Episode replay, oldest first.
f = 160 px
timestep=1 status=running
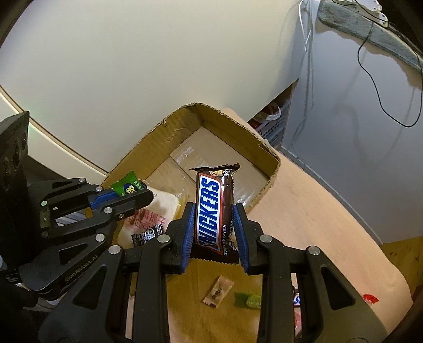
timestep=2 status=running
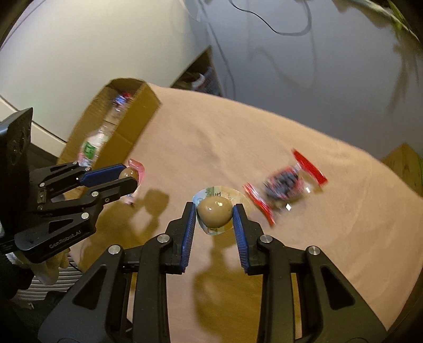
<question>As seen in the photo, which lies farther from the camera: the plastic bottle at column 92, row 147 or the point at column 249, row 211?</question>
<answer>The plastic bottle at column 92, row 147.</answer>
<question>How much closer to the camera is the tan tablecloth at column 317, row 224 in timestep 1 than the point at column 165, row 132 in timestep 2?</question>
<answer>94 mm.</answer>
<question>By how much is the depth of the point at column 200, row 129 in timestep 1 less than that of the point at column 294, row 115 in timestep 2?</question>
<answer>414 mm.</answer>
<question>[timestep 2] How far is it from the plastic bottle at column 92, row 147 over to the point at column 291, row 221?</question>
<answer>Roughly 351 mm.</answer>
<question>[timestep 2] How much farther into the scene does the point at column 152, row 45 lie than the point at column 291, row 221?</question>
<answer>Roughly 193 mm.</answer>
